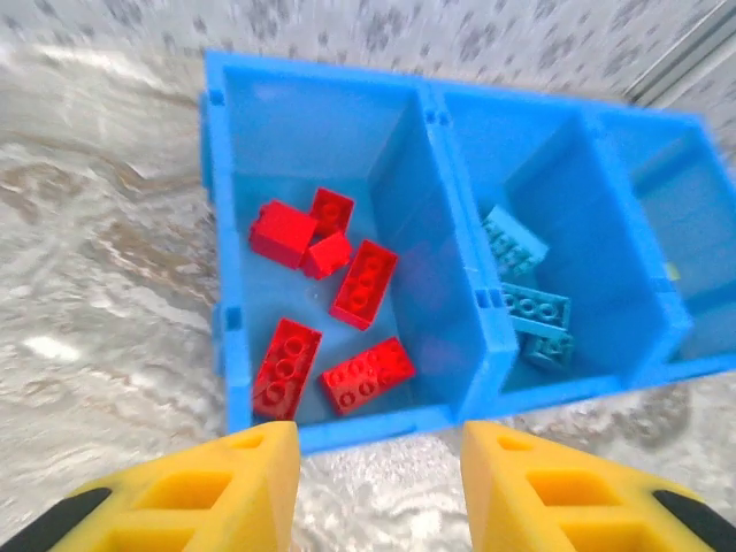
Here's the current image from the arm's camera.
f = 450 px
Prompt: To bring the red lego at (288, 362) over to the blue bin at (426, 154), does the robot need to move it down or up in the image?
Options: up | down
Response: up

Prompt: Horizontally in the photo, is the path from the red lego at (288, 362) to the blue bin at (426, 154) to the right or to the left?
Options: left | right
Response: right

